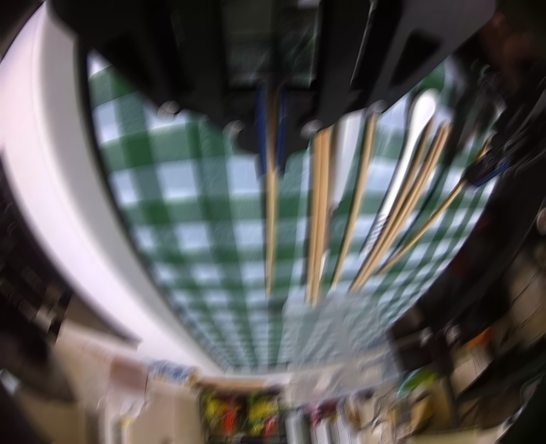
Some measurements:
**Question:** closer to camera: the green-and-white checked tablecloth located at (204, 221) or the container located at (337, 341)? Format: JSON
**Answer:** {"value": "green-and-white checked tablecloth"}

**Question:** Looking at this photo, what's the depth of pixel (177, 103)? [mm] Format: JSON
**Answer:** {"value_mm": 64}

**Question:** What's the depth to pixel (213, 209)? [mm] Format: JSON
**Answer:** {"value_mm": 173}

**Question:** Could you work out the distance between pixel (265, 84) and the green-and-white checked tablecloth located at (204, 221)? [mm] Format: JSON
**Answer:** {"value_mm": 124}

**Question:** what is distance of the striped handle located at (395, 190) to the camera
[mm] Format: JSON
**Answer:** {"value_mm": 170}

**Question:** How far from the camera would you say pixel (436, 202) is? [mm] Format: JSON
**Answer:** {"value_mm": 191}

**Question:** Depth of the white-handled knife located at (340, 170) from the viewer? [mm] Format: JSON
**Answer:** {"value_mm": 150}

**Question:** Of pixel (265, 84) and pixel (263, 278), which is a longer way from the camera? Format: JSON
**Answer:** {"value": "pixel (263, 278)"}

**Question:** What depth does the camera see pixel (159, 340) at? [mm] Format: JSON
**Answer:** {"value_mm": 248}

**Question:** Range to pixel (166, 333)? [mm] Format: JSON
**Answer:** {"value_mm": 224}

